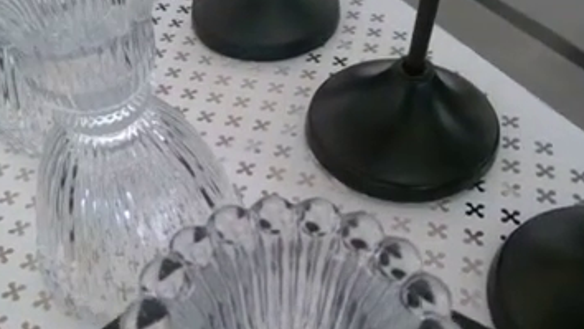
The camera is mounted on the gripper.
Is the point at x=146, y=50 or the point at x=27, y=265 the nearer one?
The point at x=146, y=50
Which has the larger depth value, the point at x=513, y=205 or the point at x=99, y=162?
The point at x=513, y=205
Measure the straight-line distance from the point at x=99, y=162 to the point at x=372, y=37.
Roughly 14.9 centimeters
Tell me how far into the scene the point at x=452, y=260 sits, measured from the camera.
Roughly 16.9 centimeters
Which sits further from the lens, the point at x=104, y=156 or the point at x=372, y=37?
The point at x=372, y=37
